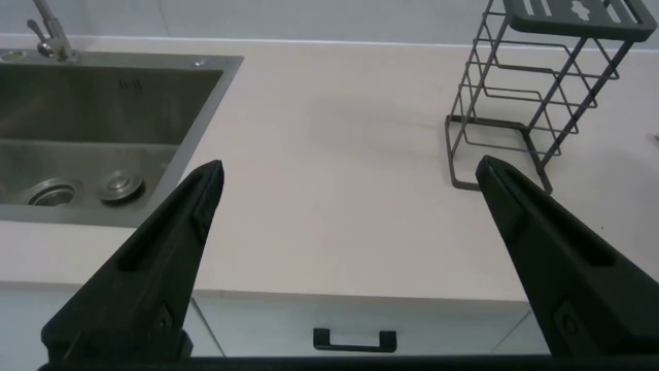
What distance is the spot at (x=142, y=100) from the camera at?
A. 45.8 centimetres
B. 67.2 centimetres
B.
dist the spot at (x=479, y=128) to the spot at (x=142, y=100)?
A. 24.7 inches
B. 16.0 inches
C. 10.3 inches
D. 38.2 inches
A.
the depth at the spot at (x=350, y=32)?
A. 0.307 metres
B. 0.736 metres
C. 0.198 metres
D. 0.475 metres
B.
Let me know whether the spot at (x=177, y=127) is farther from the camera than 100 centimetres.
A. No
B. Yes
A.
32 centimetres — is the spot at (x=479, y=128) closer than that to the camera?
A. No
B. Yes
A.
